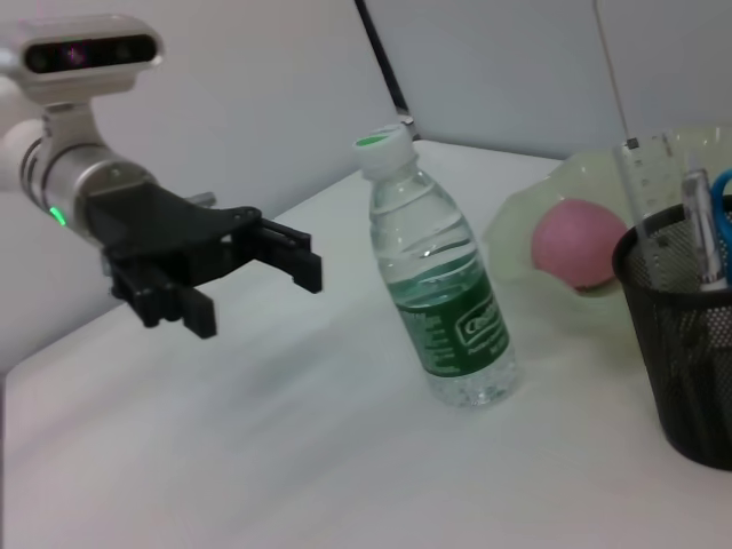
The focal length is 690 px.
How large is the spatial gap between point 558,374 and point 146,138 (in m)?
0.60

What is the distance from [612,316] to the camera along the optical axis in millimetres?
448

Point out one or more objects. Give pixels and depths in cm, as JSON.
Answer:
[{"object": "pen", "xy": [697, 222], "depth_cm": 31.0}]

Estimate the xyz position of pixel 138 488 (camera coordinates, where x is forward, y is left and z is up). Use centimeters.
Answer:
(50.0, 16.8, -15.2)

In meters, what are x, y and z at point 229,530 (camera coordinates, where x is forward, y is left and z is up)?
(0.425, 0.088, -0.154)

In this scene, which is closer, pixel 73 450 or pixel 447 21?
pixel 73 450

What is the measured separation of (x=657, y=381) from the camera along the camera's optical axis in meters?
0.33

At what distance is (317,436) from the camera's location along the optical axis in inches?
18.55

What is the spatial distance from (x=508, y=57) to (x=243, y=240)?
16.84 inches

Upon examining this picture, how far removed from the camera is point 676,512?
0.32m

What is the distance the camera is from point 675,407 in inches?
12.92

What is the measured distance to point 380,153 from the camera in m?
0.37

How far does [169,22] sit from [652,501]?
72.2 cm

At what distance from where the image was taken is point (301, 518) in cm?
40.9

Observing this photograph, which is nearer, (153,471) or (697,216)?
(697,216)

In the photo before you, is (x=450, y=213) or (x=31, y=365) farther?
(x=31, y=365)

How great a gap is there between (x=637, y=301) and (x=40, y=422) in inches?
22.16

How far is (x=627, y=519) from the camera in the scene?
1.069ft
